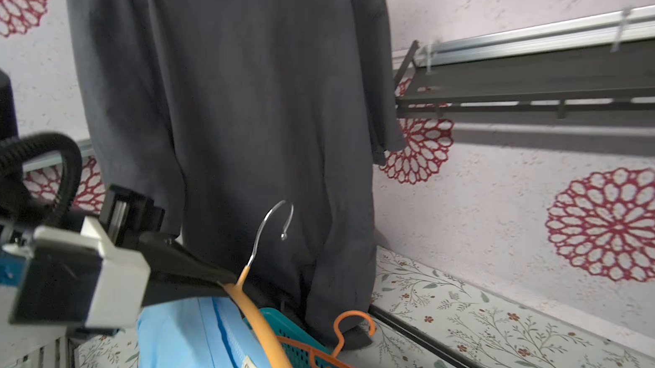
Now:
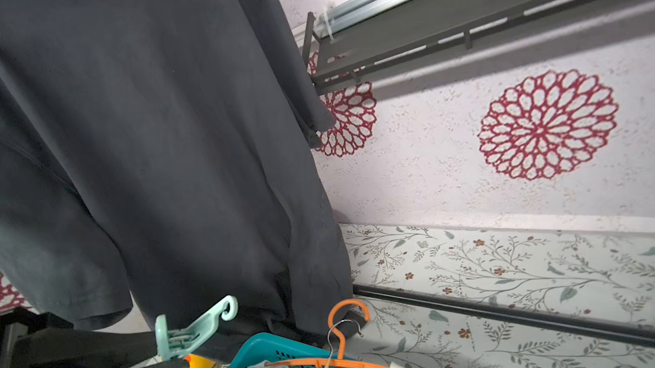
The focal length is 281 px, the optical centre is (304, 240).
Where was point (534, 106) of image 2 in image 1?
[619, 200]
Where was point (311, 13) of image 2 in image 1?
[416, 42]
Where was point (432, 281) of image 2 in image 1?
[450, 333]
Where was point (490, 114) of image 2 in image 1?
[568, 192]
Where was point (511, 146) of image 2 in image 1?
[581, 233]
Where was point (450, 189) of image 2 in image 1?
[501, 253]
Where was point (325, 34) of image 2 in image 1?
[424, 64]
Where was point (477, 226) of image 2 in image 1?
[518, 301]
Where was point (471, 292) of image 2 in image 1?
[486, 360]
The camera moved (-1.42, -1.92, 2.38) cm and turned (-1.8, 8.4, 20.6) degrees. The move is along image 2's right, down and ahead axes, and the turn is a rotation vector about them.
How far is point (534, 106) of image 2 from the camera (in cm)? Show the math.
Same point in image 1: (619, 200)
Lens distortion: small, but non-square pixels can throw off triangulation
Depth ≈ 43.7 cm
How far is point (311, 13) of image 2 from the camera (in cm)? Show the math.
Same point in image 1: (416, 42)
Lens distortion: small, but non-square pixels can throw off triangulation
Depth ≈ 46.9 cm
